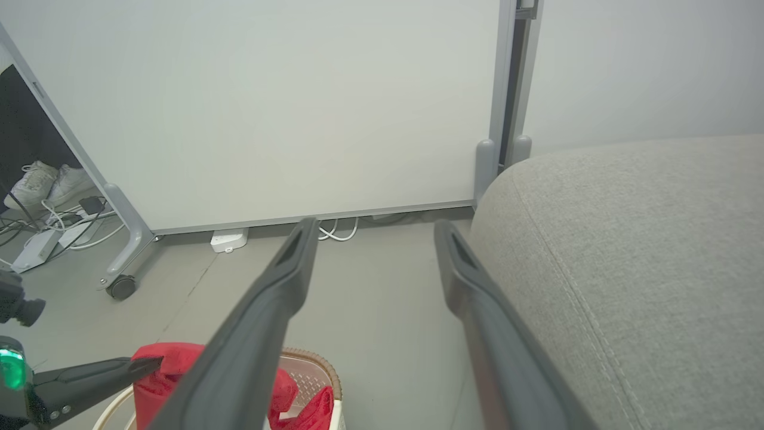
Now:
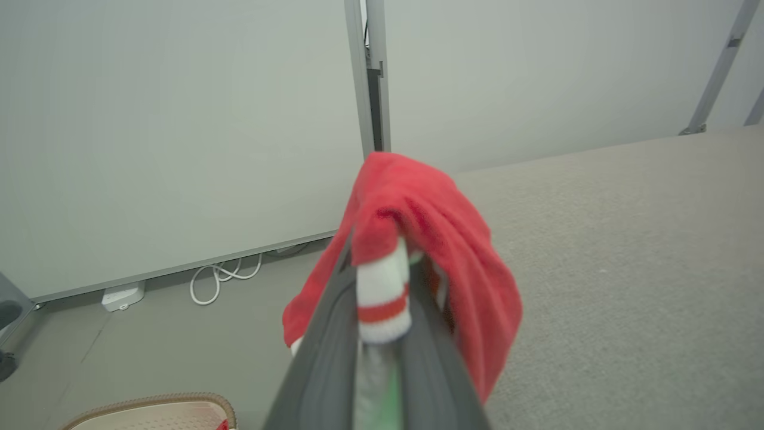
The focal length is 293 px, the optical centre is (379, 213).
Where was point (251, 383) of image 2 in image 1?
[344, 348]
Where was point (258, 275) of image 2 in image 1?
[353, 239]
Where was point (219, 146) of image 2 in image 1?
[337, 95]
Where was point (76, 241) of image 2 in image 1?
[195, 181]
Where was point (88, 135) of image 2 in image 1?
[216, 74]
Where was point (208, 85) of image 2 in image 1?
[337, 24]
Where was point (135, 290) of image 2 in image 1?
[239, 236]
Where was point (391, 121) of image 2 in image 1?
[534, 78]
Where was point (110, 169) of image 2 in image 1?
[232, 112]
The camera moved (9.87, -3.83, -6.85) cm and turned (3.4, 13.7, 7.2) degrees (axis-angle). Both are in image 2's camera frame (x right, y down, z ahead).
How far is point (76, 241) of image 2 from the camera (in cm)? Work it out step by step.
Same point in image 1: (195, 181)
Lens distortion: too large to triangulate
Depth by eye: about 67.0 cm
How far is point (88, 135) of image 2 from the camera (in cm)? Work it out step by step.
Same point in image 1: (216, 74)
Lens distortion: too large to triangulate
Depth by eye: about 56.1 cm
